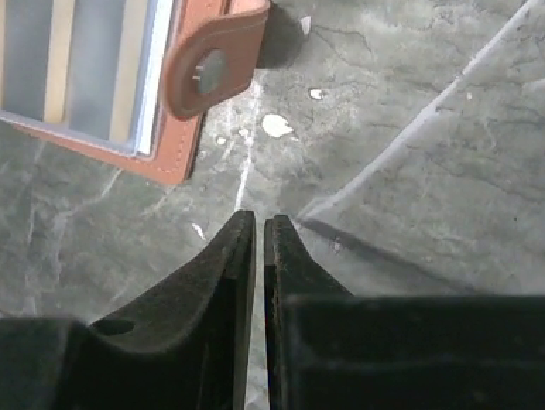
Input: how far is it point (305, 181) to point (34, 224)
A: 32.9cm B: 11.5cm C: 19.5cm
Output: B
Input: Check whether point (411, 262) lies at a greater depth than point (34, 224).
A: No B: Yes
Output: A
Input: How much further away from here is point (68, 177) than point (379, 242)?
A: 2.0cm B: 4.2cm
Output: B
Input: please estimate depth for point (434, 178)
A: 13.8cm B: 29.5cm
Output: A
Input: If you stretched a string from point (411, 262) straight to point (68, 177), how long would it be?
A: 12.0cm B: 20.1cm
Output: A
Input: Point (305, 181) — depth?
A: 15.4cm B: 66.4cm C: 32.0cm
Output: A
